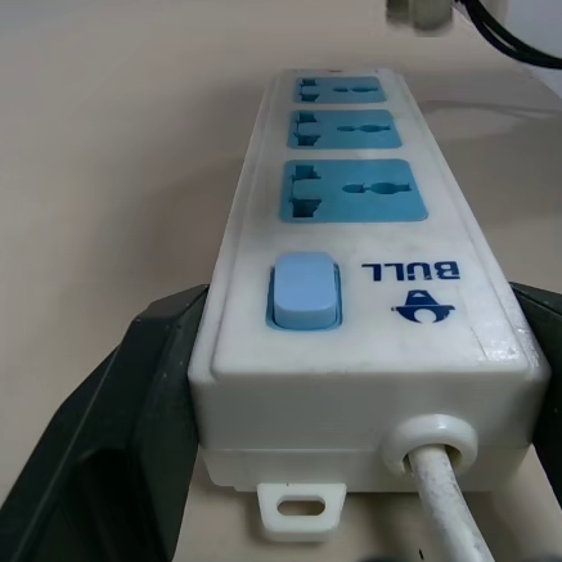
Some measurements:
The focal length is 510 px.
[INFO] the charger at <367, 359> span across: 60 mm
